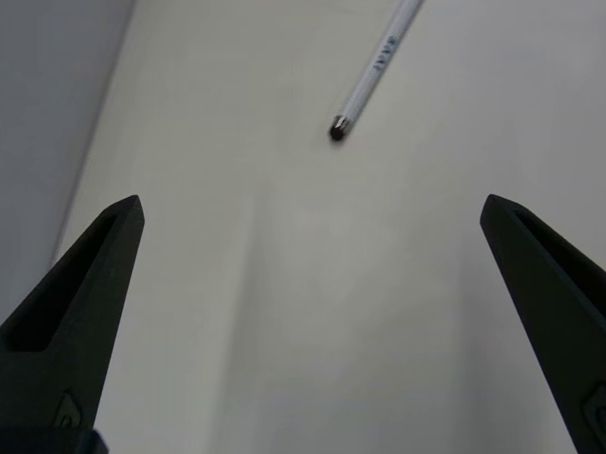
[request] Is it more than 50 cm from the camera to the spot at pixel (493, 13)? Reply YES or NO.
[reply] NO
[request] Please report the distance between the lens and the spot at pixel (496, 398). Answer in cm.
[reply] Roughly 18.6 cm
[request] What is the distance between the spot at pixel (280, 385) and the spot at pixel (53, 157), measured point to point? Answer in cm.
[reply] Roughly 16.7 cm
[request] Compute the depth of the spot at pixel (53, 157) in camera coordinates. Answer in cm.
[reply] Roughly 23.4 cm
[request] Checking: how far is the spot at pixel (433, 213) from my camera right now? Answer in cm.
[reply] Roughly 21.1 cm
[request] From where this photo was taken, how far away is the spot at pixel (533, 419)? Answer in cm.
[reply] Roughly 18.1 cm
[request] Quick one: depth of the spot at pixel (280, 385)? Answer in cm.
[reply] Roughly 20.1 cm
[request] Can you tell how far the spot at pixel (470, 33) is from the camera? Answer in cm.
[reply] Roughly 23.2 cm
